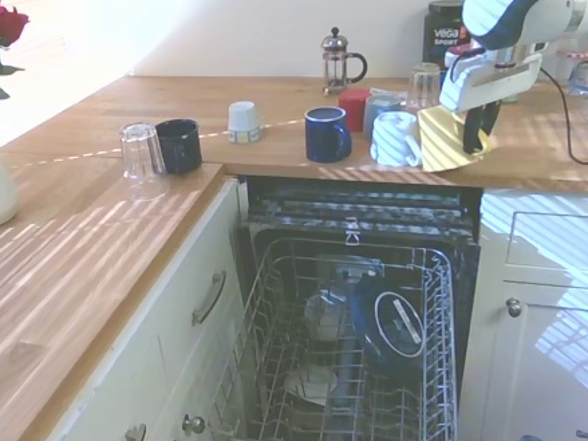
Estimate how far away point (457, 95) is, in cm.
81.3
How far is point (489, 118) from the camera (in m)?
0.895
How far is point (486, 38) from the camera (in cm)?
68.5
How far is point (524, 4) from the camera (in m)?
0.632
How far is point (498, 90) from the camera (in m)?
0.861
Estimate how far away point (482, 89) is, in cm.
83.7
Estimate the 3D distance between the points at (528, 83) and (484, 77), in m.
0.122
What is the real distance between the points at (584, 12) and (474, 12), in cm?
13.9
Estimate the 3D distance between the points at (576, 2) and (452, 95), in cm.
20.7
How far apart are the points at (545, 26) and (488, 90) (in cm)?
18.1
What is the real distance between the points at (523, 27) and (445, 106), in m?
0.193
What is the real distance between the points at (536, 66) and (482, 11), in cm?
27.3
